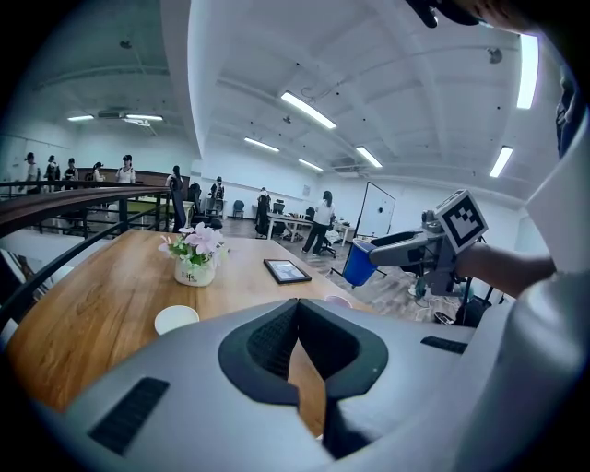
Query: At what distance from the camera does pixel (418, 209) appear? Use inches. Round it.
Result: approximately 147 inches
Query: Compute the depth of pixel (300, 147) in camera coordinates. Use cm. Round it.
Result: approximately 516 centimetres
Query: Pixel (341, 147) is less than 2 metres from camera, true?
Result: no
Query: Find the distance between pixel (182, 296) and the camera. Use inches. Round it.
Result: approximately 12 inches
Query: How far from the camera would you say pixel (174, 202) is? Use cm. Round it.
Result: approximately 130 centimetres
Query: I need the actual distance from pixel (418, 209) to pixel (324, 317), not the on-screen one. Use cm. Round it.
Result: approximately 559 centimetres
